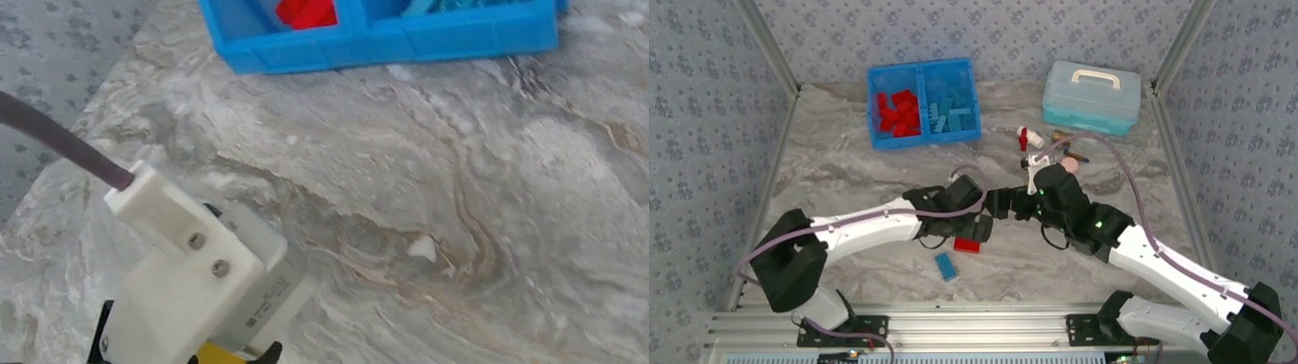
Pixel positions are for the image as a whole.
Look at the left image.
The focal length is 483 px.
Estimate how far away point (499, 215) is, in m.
0.329
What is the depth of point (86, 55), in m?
0.660
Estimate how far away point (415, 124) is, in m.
0.393
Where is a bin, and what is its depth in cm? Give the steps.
Pixel: (394, 43)
Opposite edges: (201, 8), (566, 8)
Span in pixels = 566 - 201 = 365 px
Actual span: about 31.3 cm
Depth = focal length * actual span / span in pixels = 483 * 31.3 / 365 = 41.4 cm
